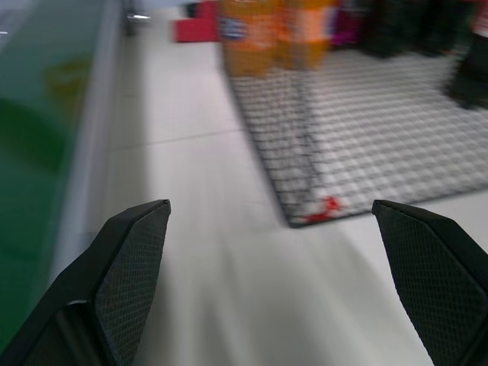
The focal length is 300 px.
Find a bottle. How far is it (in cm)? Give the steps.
Position in the image: (248, 23)
Endpoints: (221, 38), (275, 38)
Apparent span = 275 - 221 = 54 px
Physical span: about 5.8 cm
Depth = focal length * physical span / apparent span = 300 * 5.8 / 54 = 32.2 cm
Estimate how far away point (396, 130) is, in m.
0.275
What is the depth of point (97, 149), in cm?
15.6
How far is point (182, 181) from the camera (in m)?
0.235
